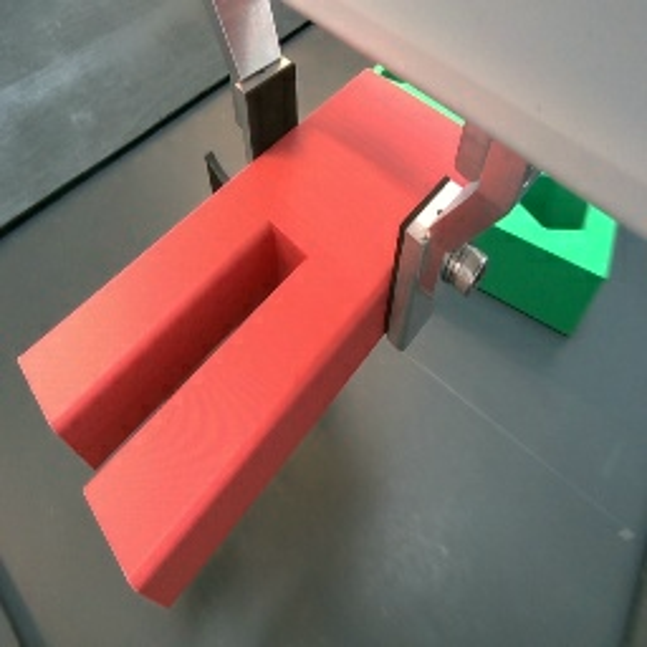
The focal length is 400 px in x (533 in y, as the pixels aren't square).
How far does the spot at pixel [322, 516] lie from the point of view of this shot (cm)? 23.9 cm
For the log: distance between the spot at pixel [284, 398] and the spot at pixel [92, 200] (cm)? 35.9 cm
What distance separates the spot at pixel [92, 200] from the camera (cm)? 38.1 cm
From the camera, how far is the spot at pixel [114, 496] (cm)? 10.1 cm
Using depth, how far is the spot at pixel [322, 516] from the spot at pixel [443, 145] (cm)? 17.1 cm
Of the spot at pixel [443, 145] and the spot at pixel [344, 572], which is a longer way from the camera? the spot at pixel [344, 572]
